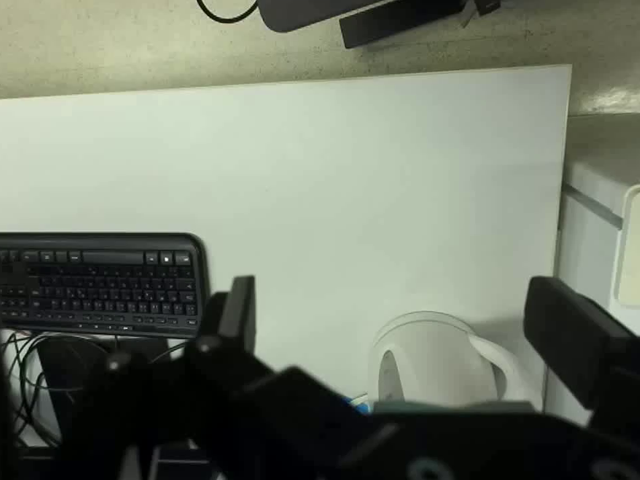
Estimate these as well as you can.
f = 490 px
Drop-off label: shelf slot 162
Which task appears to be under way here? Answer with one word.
Grasping
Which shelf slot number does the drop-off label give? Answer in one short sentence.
The label gives shelf slot 162.
Estimate the camera's range to the keyboard at [99, 287]. Use m.
The estimated depth of the keyboard at [99, 287] from the camera is 0.725m.
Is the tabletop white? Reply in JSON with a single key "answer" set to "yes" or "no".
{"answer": "yes"}
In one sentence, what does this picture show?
A black gripper is held above a white tabletop that has a black keyboard on the left and a white kettle-like container with a handle near the bottom.
